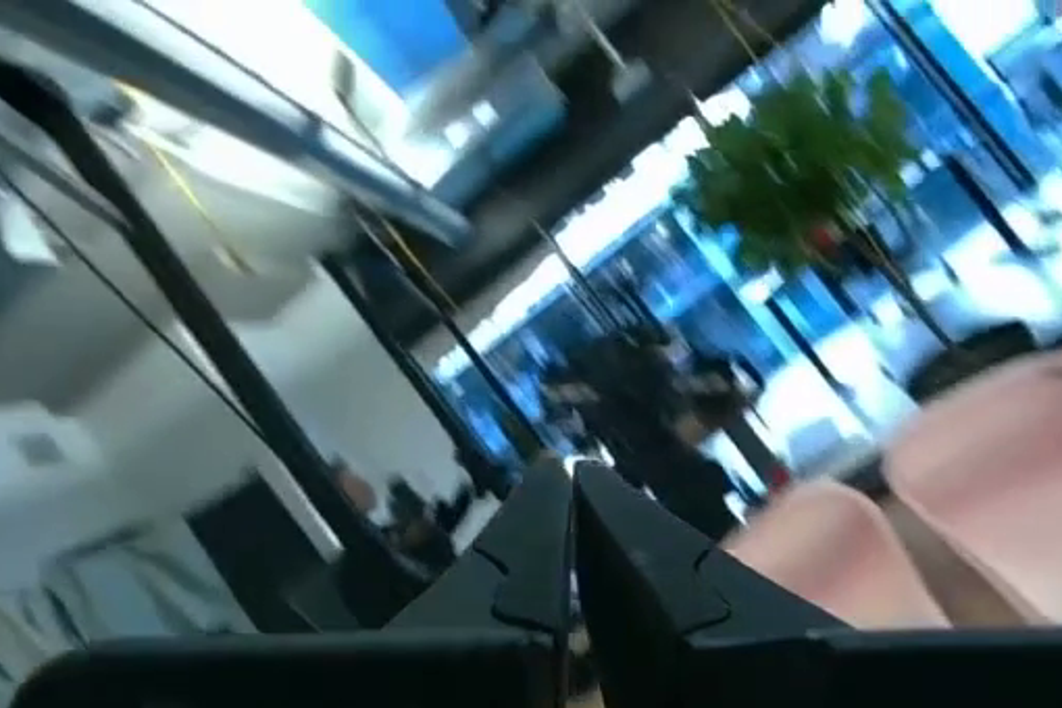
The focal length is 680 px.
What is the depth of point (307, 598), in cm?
218.2
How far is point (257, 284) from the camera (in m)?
3.516
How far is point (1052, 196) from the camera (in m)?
3.491
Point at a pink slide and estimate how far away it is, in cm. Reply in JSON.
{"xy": [821, 542], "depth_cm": 31.4}
